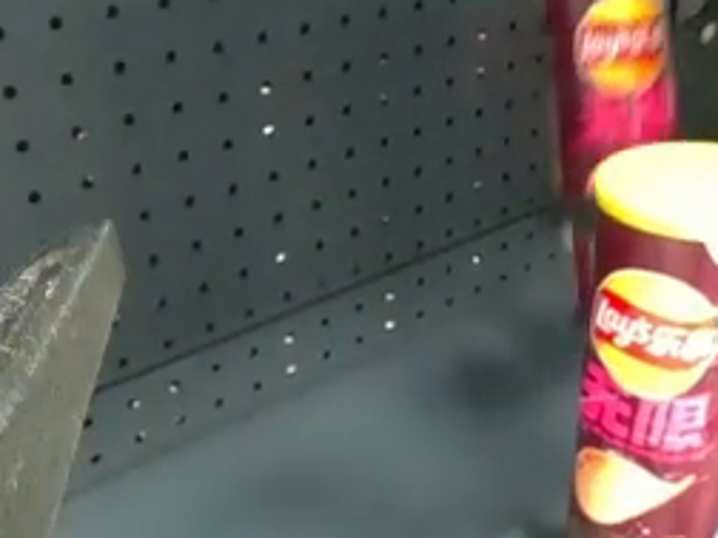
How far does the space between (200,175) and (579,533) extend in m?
0.273

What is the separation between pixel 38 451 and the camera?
0.098 m

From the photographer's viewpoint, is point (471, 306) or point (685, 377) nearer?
point (685, 377)

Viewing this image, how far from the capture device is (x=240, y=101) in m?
0.515

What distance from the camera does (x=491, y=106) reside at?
0.623 m

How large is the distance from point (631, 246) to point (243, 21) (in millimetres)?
270

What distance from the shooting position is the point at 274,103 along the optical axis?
1.734 ft

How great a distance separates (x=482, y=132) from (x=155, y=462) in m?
0.299

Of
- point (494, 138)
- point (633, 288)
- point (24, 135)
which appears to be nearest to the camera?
point (633, 288)

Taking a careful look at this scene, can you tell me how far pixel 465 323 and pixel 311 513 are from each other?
19.4 centimetres

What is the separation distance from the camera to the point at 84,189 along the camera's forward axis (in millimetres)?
477

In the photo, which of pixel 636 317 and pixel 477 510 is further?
pixel 477 510

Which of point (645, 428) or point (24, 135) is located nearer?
point (645, 428)

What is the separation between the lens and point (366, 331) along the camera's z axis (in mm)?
599

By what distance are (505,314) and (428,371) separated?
85 millimetres

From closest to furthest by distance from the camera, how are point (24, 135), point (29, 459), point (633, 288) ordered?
point (29, 459), point (633, 288), point (24, 135)

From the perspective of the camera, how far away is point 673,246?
0.310 metres

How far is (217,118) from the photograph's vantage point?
0.509 m

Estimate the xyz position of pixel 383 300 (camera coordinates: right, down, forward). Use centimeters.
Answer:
(1.7, 2.1, 61.2)

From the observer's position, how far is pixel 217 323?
54.8cm

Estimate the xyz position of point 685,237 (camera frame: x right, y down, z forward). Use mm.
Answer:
(111, -10, 309)

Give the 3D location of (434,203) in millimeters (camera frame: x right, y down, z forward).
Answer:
(51, -43, 618)

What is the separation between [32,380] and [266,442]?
445mm
